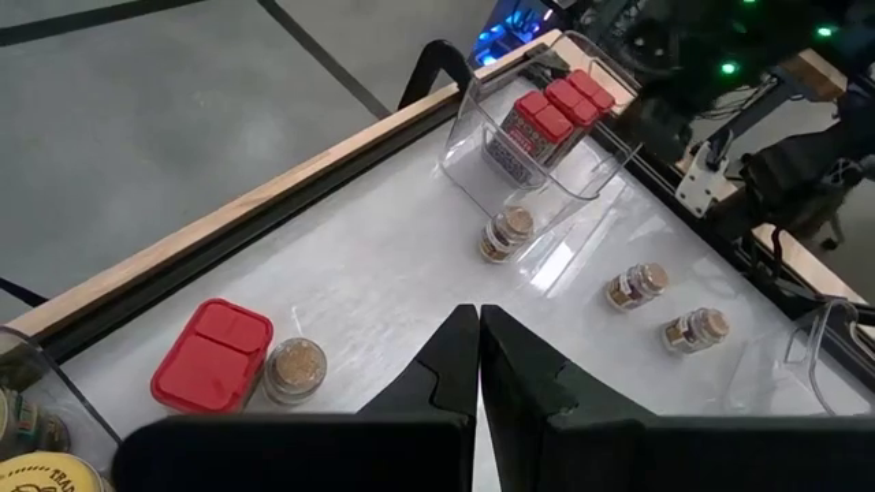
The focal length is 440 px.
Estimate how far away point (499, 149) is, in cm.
43.7
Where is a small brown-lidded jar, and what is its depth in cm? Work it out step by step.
Location: (639, 284)
Edge pixels: (609, 301), (664, 271)
Span in the image = √((664 − 609)² + (301 − 271)²) = 63 px
Actual span ≈ 6.7 cm
Depth = focal length × actual span ÷ span in the image = 440 × 6.7 ÷ 63 = 46.8 cm
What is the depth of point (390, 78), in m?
1.85
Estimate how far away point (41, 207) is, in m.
1.14
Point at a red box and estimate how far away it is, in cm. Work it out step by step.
Location: (205, 377)
Edge pixels: (176, 341), (256, 381)
Span in the image = √((256 − 176)² + (381 − 341)²) = 89 px
Actual span ≈ 5.1 cm
Depth = focal length × actual span ÷ span in the image = 440 × 5.1 ÷ 89 = 25.2 cm
